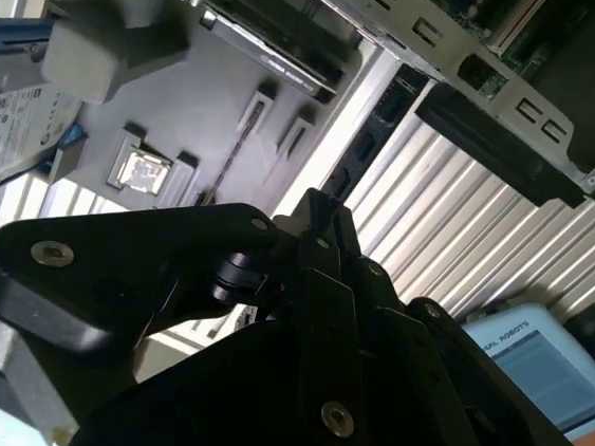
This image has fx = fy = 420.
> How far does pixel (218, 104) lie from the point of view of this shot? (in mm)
Pixel (218, 104) sits 330mm from the camera.
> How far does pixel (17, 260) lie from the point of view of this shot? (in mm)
Pixel (17, 260) sits 68mm from the camera.
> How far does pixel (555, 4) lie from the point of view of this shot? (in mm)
Pixel (555, 4) sits 282mm from the camera.
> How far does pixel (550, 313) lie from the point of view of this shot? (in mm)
Pixel (550, 313) sits 391mm from the camera.
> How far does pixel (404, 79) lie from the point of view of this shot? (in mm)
Pixel (404, 79) sits 135mm from the camera.
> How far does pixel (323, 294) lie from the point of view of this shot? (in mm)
Pixel (323, 294) sits 90mm from the camera.
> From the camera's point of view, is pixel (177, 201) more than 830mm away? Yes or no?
No.
